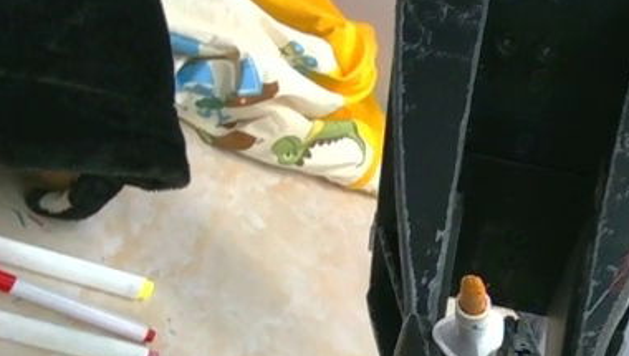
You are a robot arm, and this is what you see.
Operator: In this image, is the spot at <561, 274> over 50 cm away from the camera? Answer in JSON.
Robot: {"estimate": false}
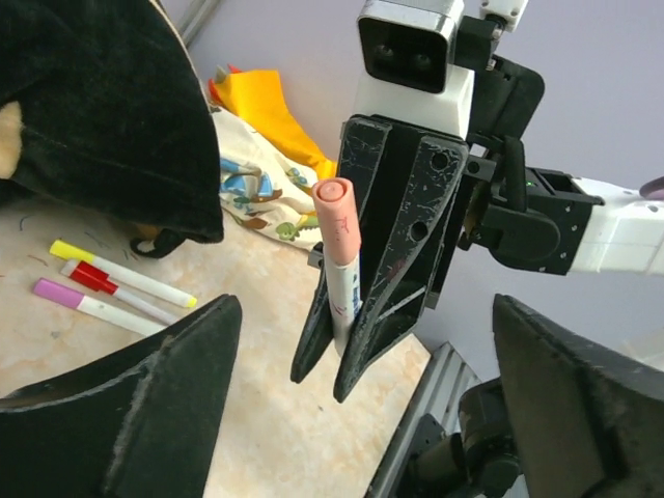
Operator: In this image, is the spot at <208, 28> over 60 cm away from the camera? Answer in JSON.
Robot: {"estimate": true}
